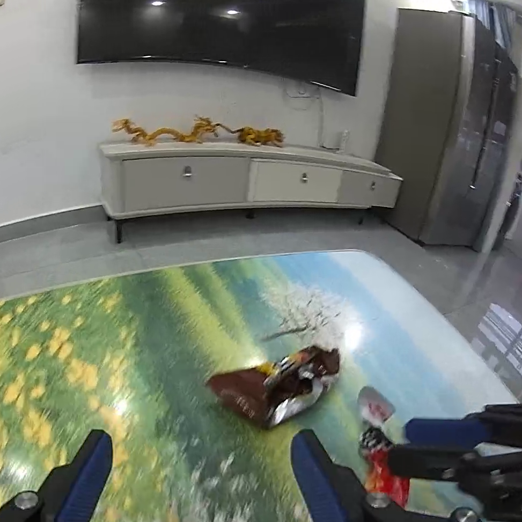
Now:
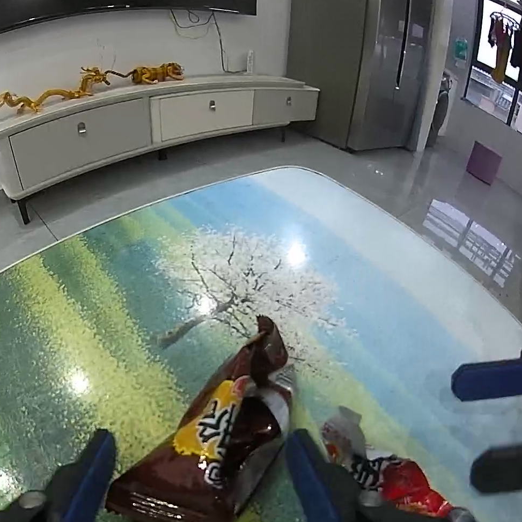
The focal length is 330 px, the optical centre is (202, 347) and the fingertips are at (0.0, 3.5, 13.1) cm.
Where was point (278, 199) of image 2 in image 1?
[350, 277]
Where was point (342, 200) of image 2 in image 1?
[403, 292]
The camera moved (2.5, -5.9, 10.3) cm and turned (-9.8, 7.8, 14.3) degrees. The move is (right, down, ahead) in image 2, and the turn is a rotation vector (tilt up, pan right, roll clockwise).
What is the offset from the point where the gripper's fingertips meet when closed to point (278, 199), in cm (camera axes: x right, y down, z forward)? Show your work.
Match in image 1: (350, 277)
Lens distortion: too large to triangulate
Depth: about 26.3 cm
Right of the camera: about 6.7 cm
Down from the camera: about -13.0 cm
From the fingertips = (right, down, depth) - fingertips = (6.7, -13.0, 26.3) - (0.0, 3.5, 13.1) = (6.7, -16.5, 13.2) cm
Between the fingers? no
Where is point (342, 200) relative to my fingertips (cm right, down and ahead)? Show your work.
Match in image 1: (403, 292)
Lens distortion: too large to triangulate
Depth: about 26.9 cm
Right of the camera: about 13.1 cm
Down from the camera: about -13.9 cm
From the fingertips = (right, down, depth) - fingertips = (13.1, -13.9, 26.9) - (0.0, 3.5, 13.1) = (13.1, -17.4, 13.8) cm
Between the fingers? no
